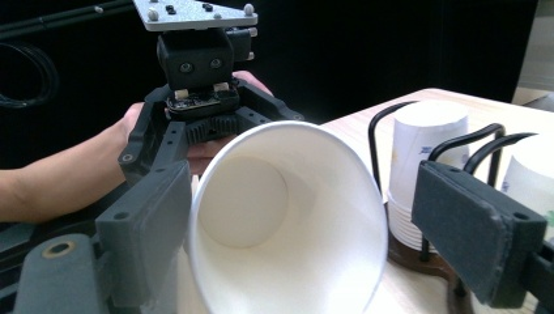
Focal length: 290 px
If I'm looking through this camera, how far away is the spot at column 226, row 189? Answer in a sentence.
That's 142 millimetres.
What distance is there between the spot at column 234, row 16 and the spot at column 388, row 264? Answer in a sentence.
I'd say 251 millimetres.
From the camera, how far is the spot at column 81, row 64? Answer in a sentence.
It's roughly 845 millimetres from the lens.
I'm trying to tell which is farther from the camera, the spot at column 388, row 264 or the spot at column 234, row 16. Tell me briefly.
The spot at column 388, row 264.
